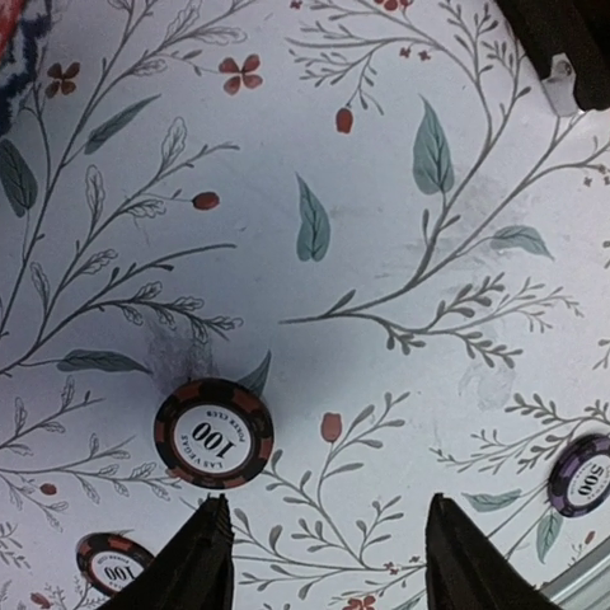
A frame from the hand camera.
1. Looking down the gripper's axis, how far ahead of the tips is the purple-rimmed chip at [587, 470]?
45 mm
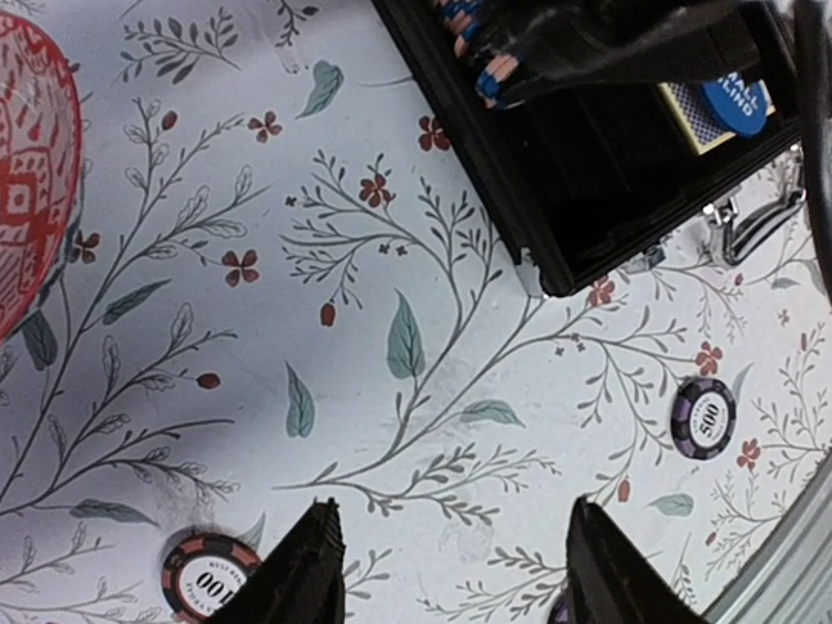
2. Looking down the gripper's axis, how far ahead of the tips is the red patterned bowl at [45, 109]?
54 mm
